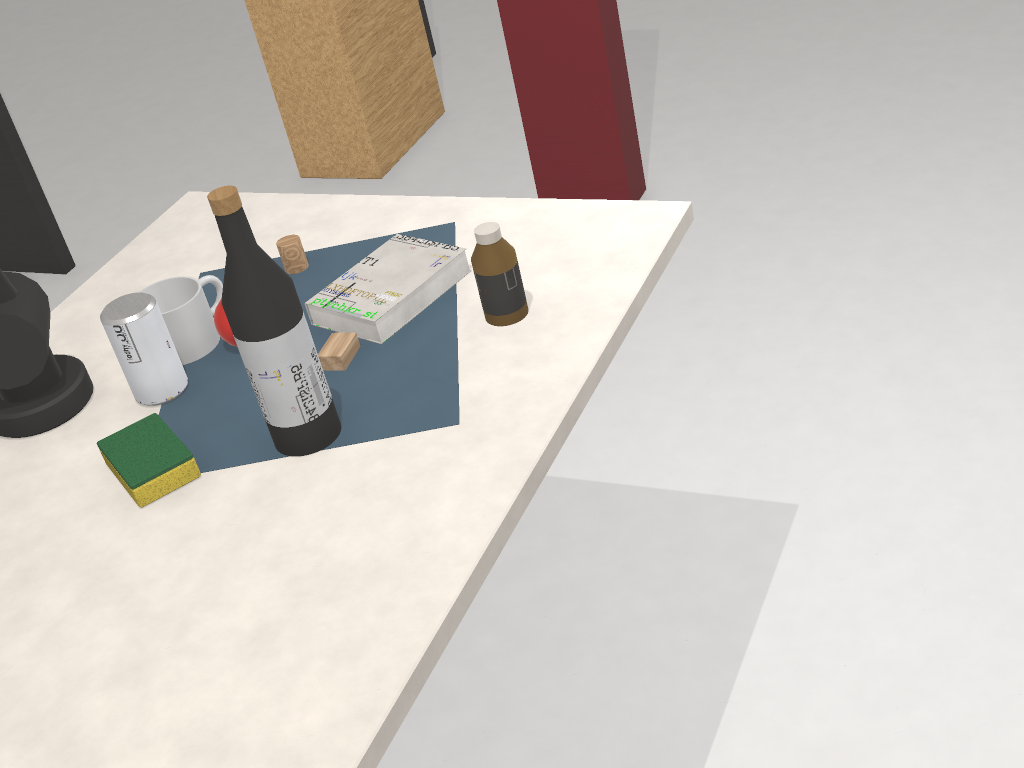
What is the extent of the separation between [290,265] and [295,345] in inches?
16.87

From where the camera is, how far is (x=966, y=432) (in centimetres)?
260.0

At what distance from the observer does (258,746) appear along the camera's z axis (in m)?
1.138

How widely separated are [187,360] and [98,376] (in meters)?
0.120

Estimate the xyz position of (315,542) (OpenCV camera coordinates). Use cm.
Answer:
(-19.4, 15.6, 134.4)

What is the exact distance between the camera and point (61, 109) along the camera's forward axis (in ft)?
16.801

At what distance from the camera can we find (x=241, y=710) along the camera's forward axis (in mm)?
1176

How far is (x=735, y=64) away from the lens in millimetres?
4227

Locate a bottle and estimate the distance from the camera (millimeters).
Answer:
(498, 277), 1565 millimeters

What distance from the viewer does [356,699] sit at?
116.0cm

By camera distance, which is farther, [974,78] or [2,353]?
[974,78]

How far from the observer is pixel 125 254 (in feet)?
6.454

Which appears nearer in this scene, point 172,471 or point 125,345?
point 172,471

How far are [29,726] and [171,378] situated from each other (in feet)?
1.634

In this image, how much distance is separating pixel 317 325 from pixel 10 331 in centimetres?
35.8

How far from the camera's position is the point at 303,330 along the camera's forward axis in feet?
4.621

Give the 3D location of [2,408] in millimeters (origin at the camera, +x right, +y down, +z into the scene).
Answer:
(-602, 29, 1608)

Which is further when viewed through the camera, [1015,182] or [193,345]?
[1015,182]
